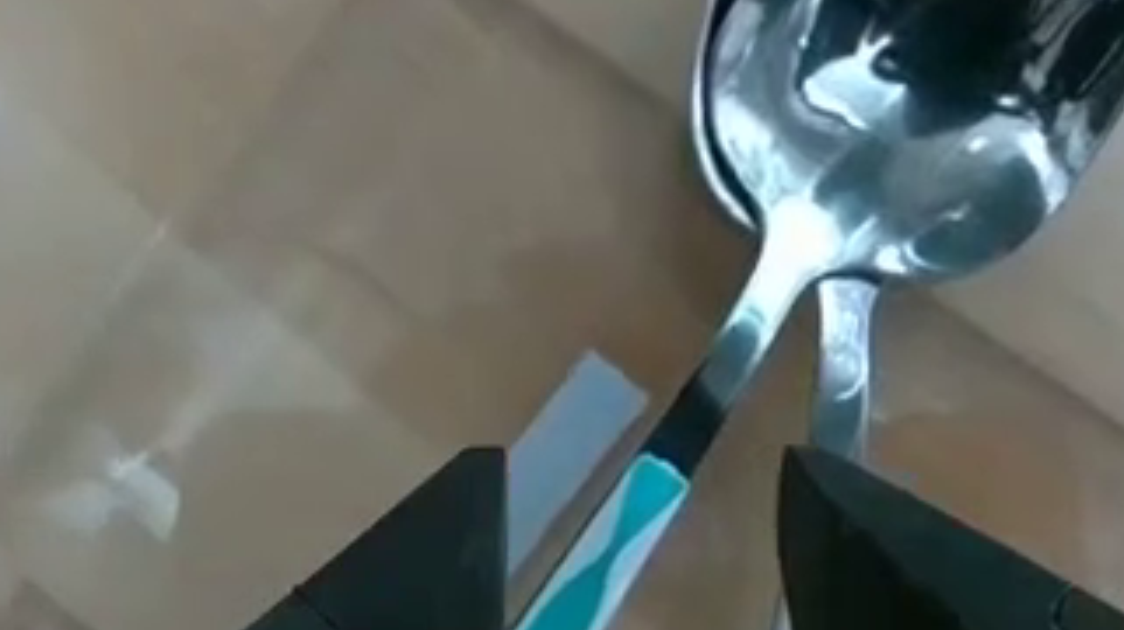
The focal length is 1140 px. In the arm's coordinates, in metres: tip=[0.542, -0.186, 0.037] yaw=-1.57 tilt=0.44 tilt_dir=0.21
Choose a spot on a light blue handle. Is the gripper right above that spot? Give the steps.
Light blue handle: pixel (579, 600)
Where the gripper would land: (671, 485)
Error right in the image ≈ -0.010 m
Error up in the image ≈ -0.013 m
Image right, in the arm's axes = (cos(yaw), sin(yaw)) = (cos(-1.57), sin(-1.57)) = (0.001, -1.000)
Image up, in the arm's axes = (-sin(yaw), cos(yaw)) = (1.000, 0.001)
Move = error right × image right + error up × image up = -0.010 × (0.001, -1.000) + (-0.013) × (1.000, 0.001) = (-0.013, 0.010) m
Target = tip + move = (0.542, -0.186) + (-0.013, 0.010) = (0.529, -0.176) m
Length of the move = √((-0.013)² + 0.010²) = 0.016 m
Lined up (within 0.02 m)? 0.016 < 0.02, so yes
